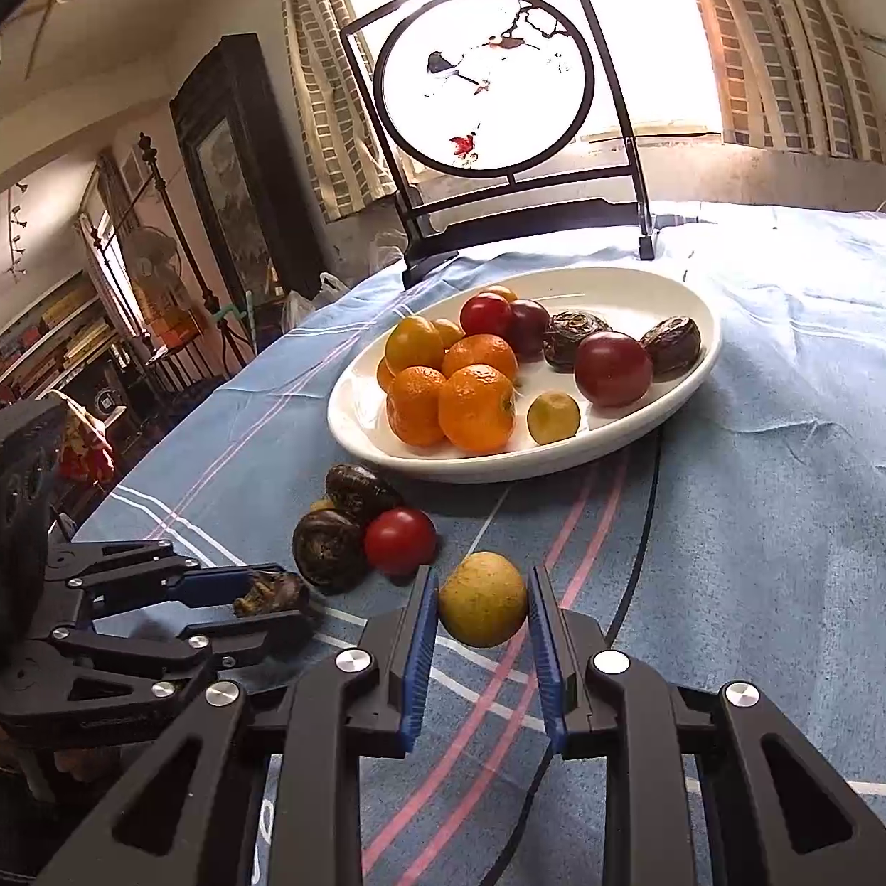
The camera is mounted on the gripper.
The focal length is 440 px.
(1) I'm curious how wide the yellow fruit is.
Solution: Looks like 25 mm.
